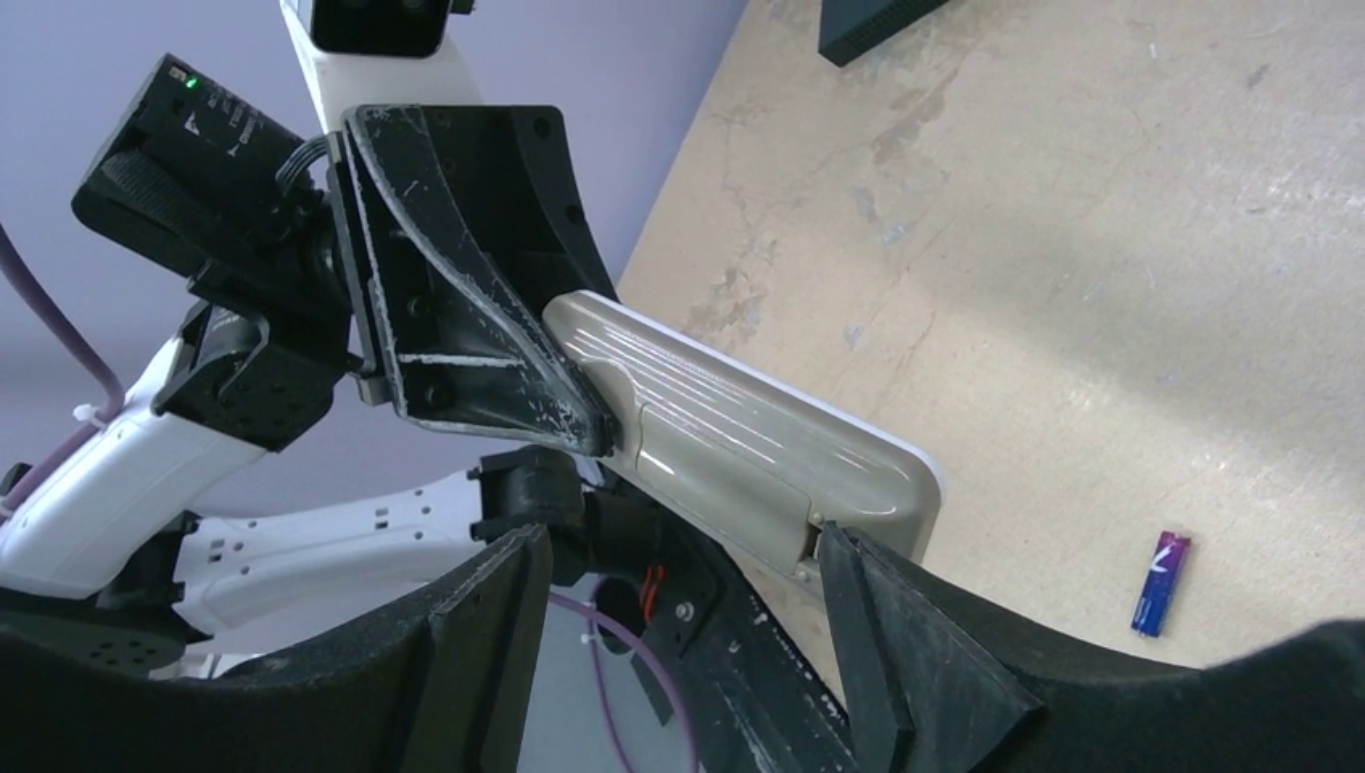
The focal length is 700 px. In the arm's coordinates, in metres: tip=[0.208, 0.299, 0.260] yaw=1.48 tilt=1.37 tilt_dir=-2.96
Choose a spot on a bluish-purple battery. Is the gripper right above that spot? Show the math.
Bluish-purple battery: pixel (1172, 546)
Where the gripper would land: (780, 537)
Gap right in the picture ~ 0.011 m
Gap up in the picture ~ 0.022 m
Picture right, in the arm's axes = (cos(yaw), sin(yaw)) = (cos(1.48), sin(1.48)) = (0.091, 0.996)
Picture up, in the arm's axes = (-sin(yaw), cos(yaw)) = (-0.996, 0.091)
Move = gap right * picture right + gap up * picture up = 0.011 * (0.091, 0.996) + 0.022 * (-0.996, 0.091) = (-0.021, 0.013) m
New position = tip + move = (0.208, 0.299) + (-0.021, 0.013) = (0.187, 0.312) m
Length of the move = sqrt((-0.021)**2 + 0.013**2) = 0.025 m
Lined up (within 0.02 m)? 0.025 >= 0.02, so no
